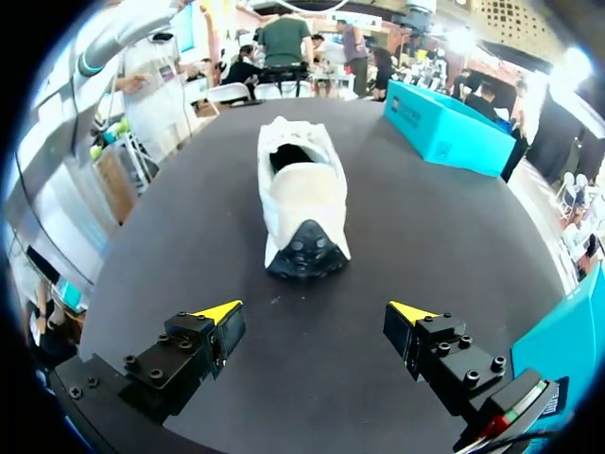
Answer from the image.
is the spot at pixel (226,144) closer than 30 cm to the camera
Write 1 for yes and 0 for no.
0
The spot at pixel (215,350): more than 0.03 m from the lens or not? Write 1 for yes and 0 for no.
1
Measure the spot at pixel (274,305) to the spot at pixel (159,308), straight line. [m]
about 0.150 m
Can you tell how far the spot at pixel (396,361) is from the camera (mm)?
about 151 mm
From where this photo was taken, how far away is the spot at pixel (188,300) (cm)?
about 18.6 cm
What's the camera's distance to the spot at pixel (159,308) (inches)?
about 6.8 in
